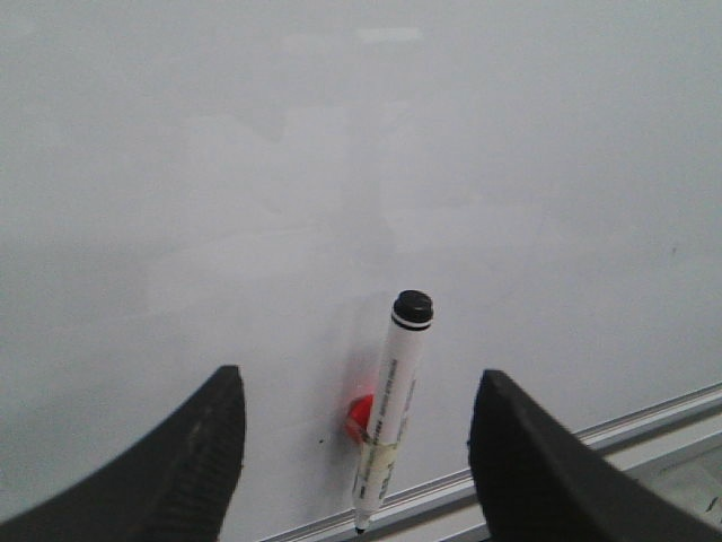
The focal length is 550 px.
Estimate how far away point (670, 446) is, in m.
0.399
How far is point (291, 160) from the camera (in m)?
0.178
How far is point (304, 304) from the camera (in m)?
0.209
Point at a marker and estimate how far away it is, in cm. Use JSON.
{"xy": [412, 313], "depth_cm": 19.9}
